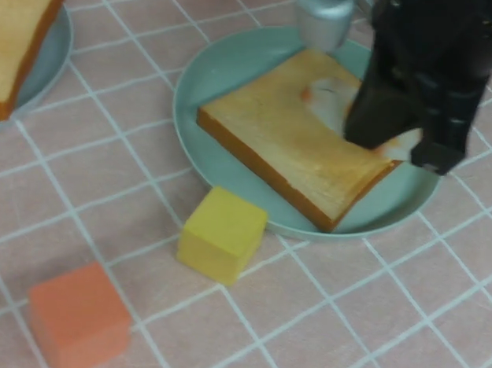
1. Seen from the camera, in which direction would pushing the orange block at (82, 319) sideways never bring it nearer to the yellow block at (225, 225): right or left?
Left
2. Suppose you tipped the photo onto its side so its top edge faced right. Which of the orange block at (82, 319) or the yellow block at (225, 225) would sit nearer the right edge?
The yellow block
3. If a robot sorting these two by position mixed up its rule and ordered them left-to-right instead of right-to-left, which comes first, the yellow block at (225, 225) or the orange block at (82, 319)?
The orange block
